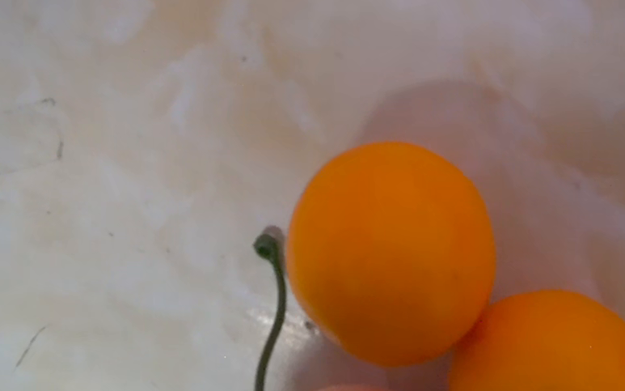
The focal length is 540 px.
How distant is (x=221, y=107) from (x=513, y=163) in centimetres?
5.6

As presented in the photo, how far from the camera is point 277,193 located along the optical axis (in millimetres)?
108

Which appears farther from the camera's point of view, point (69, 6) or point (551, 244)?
point (69, 6)

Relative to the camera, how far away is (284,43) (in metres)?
0.103

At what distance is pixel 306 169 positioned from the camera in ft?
0.346

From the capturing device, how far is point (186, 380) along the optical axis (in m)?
0.120

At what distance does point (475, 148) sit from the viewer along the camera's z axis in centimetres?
9.5

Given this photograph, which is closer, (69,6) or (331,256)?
(331,256)

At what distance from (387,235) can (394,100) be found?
3.2cm

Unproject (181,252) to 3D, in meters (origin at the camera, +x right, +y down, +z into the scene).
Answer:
(-0.027, 0.011, 0.116)

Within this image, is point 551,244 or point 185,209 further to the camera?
point 185,209

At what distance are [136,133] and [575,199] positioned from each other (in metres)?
0.085

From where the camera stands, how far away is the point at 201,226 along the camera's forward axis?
11.4cm

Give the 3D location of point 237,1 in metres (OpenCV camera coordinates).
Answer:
(-0.013, -0.033, 0.105)

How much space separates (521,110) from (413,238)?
0.035 metres

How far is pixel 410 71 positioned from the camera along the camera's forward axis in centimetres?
9.7

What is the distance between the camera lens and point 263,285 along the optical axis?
11.2 centimetres

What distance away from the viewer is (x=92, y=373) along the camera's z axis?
0.127 metres

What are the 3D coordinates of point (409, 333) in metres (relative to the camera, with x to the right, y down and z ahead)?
(0.014, 0.018, 0.076)

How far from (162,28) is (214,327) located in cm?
5.7

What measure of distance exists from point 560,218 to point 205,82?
7.0 centimetres
